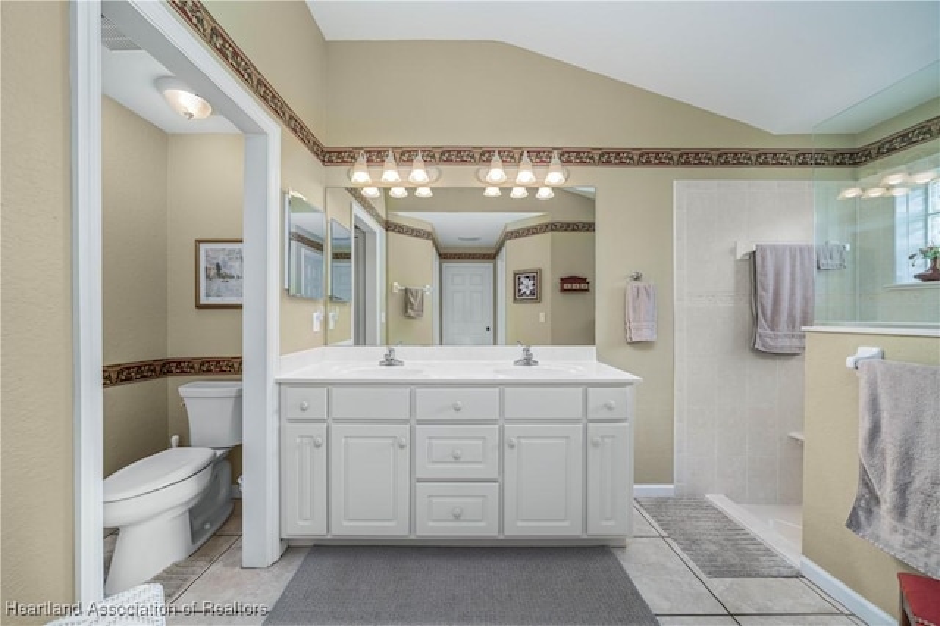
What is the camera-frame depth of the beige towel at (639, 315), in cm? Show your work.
Edge pixels: (639, 280), (639, 343)
Physical size across the view ≈ 39.2 cm
Apparent size = 343 − 280 = 63 px
Focal length ≈ 420 px
Distance = focal length × physical size ÷ apparent size = 420 × 39.2 ÷ 63 = 261.3 cm
